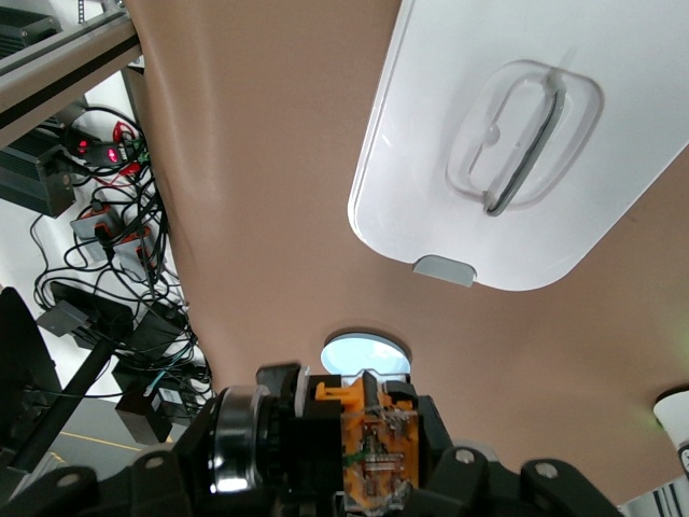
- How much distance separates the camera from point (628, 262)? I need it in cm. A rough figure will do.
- Looks like 58 cm.
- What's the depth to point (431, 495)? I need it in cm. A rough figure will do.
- I'd say 9 cm.
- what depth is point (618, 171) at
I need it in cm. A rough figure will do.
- I'd estimate 33 cm.
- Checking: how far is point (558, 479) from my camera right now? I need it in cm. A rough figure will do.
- 10 cm or so.
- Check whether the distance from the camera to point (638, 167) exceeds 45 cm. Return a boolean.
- false
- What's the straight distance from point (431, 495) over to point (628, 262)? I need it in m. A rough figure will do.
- I get 0.62 m.
